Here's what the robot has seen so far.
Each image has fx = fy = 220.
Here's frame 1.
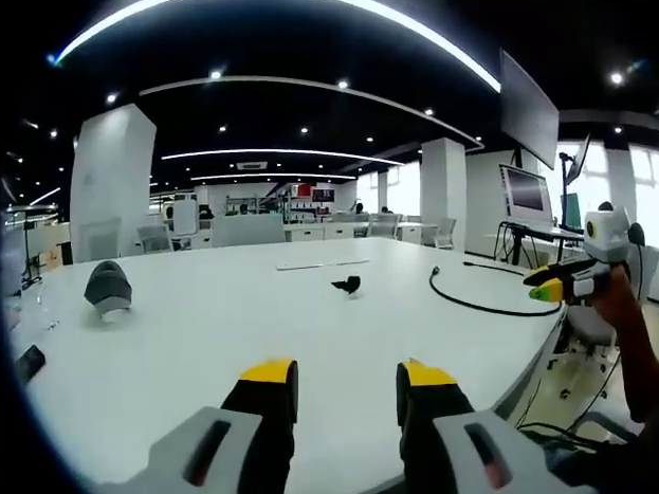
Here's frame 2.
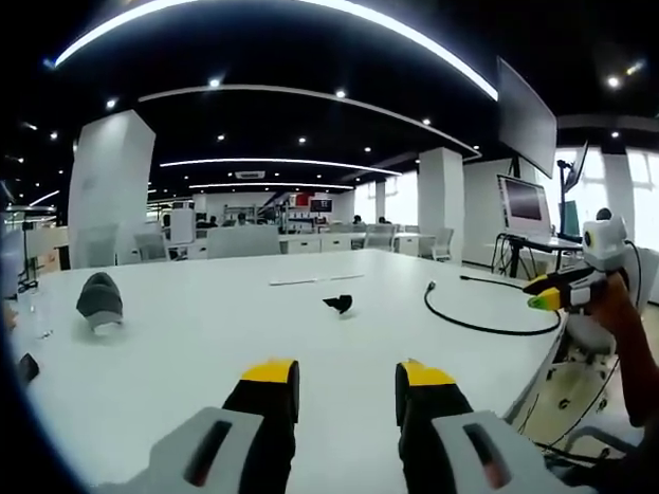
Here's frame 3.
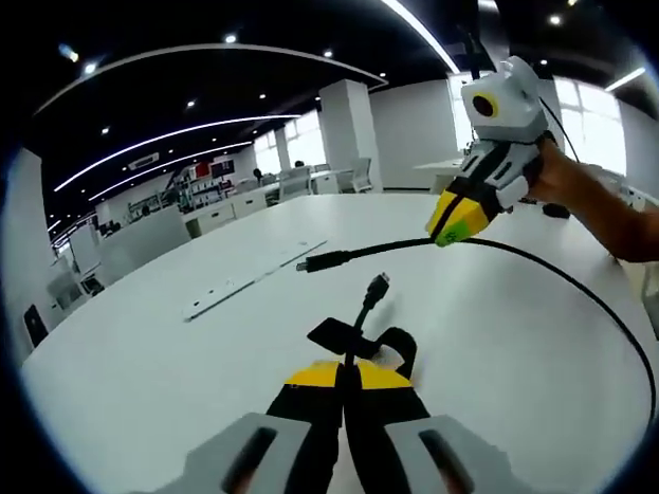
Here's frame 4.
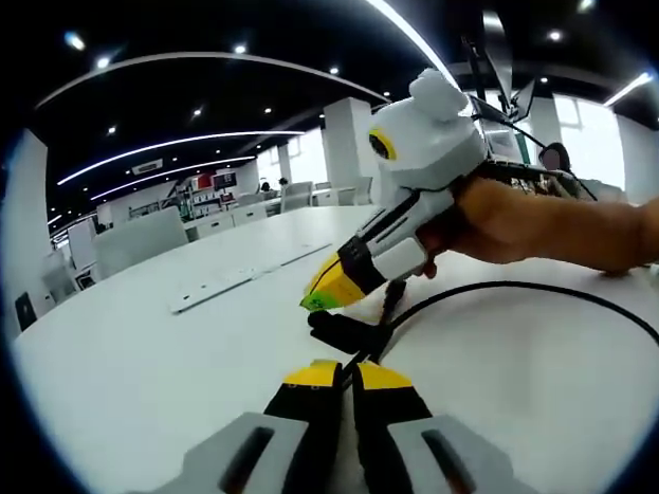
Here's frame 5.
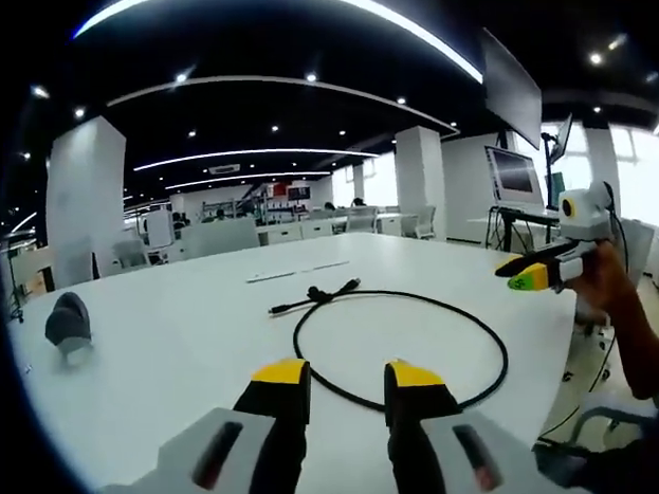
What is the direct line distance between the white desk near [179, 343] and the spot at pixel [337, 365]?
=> 234 millimeters
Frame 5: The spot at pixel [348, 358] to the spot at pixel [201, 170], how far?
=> 6724 millimeters
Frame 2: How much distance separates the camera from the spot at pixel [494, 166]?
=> 3944 millimeters
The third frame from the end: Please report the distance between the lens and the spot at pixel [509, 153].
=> 141 millimeters
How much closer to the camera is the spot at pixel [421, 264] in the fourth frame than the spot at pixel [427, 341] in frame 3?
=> 29 millimeters
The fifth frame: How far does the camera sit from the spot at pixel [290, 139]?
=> 4880 millimeters
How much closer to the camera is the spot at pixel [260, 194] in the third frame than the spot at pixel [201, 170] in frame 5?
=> 2981 millimeters
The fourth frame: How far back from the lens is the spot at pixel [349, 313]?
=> 191 millimeters
